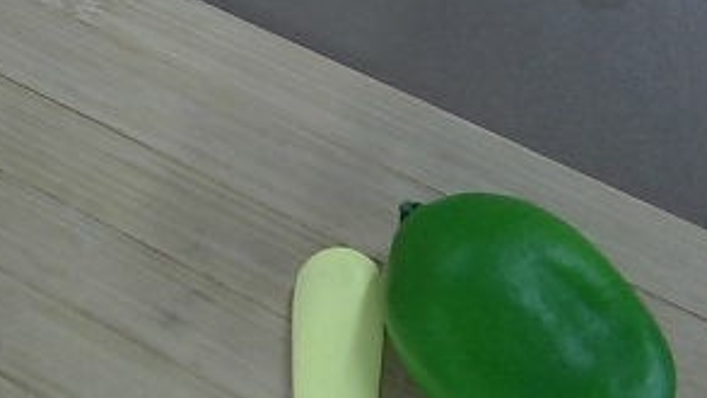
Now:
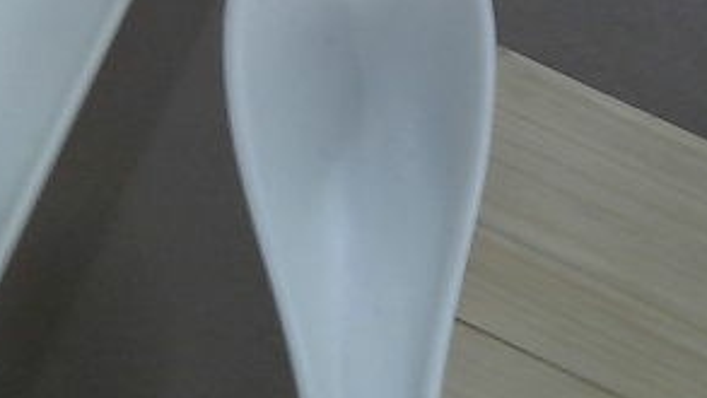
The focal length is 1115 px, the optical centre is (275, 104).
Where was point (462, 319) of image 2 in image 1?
out of view
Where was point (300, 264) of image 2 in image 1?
out of view
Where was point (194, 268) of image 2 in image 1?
out of view
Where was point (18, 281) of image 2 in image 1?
out of view
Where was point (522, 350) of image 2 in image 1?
out of view
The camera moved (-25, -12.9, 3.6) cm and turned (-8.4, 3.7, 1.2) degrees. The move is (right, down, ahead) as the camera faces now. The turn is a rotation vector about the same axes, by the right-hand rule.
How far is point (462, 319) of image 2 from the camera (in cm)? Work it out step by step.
In image 1: out of view, so can't triangulate
Depth by eye ≈ 26.4 cm
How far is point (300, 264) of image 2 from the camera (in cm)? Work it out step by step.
In image 1: out of view, so can't triangulate
Depth by eye ≈ 15.4 cm
